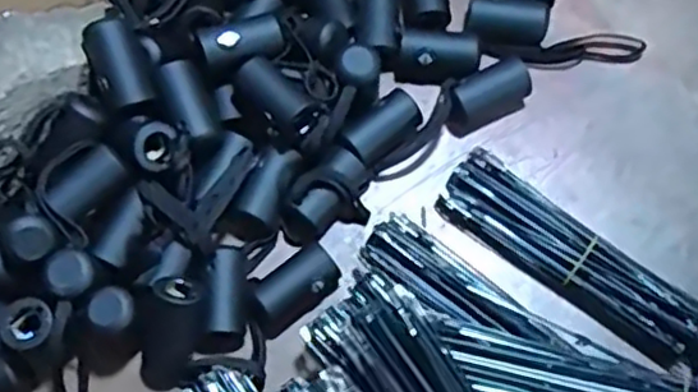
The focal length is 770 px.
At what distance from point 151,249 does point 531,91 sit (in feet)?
0.99

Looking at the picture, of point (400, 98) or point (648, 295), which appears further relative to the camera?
point (400, 98)

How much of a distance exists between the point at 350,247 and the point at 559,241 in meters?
0.15

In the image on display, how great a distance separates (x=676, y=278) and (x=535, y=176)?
123mm

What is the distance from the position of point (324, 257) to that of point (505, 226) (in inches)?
5.12

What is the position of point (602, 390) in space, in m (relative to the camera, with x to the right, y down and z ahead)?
(0.153, 0.117, 0.454)

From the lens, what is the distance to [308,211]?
537 mm

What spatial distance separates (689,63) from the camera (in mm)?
592

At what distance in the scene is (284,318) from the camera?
52.7cm

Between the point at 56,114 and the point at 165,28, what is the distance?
0.321 feet

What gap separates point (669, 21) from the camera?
602 millimetres

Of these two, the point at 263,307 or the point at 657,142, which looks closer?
the point at 263,307

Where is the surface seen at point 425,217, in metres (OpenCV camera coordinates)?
(0.056, 0.016, 0.558)

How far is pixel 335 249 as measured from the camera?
55.2cm

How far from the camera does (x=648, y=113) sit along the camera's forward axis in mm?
585

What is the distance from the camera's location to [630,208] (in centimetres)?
55.9

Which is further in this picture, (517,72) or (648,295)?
(517,72)

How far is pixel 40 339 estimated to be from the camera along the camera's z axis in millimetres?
481

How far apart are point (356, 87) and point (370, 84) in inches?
0.47

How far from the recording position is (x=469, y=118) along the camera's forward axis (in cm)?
57.7

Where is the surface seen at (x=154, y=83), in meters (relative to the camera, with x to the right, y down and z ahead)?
(-0.138, -0.079, 0.547)
